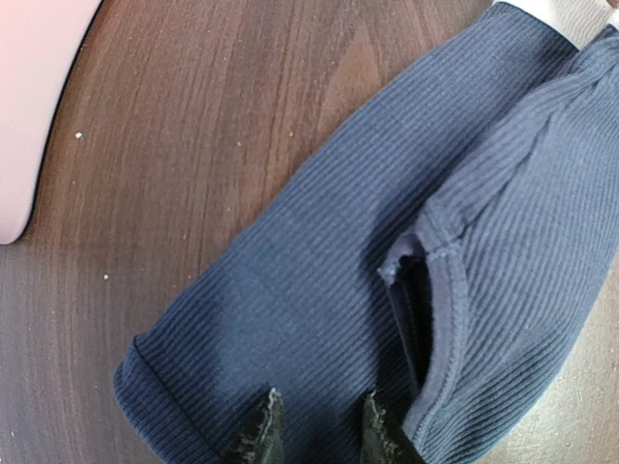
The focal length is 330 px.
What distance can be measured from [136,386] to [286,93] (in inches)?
4.62

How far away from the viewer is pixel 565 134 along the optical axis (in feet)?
0.238

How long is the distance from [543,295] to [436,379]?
3.4 cm

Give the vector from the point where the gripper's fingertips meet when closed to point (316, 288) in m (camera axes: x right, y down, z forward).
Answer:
(-0.001, -0.040, 0.000)

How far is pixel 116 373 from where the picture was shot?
0.094 metres

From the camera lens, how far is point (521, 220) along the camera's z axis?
0.070 metres

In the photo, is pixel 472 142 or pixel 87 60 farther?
pixel 87 60

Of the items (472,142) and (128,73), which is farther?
(128,73)

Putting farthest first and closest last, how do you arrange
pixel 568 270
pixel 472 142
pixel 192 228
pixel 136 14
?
pixel 136 14
pixel 192 228
pixel 472 142
pixel 568 270

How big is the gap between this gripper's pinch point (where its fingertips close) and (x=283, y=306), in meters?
0.036

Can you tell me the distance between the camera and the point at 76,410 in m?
0.115

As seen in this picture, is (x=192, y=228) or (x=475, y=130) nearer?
(x=475, y=130)

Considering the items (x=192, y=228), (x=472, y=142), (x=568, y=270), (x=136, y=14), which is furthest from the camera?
(x=136, y=14)

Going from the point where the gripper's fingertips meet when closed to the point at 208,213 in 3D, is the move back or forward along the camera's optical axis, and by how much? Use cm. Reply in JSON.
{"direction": "forward", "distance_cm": 1.9}

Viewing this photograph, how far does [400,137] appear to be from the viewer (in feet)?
0.314

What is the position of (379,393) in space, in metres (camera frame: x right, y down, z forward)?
(0.018, 0.045, 0.088)

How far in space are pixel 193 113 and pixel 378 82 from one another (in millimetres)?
74

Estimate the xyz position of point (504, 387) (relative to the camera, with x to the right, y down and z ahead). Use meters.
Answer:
(0.049, 0.038, 0.071)

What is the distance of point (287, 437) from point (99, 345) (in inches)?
3.60

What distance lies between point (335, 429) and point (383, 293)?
45 mm

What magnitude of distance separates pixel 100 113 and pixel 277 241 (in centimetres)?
12.1

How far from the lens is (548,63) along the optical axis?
0.087m

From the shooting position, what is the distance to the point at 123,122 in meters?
0.126

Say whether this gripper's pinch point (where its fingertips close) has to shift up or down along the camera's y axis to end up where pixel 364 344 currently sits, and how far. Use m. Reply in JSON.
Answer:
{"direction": "up", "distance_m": 0.024}

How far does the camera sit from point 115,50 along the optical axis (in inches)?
5.34

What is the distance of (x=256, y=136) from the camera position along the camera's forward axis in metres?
0.112

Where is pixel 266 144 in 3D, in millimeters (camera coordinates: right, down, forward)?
(-18, -35, 111)
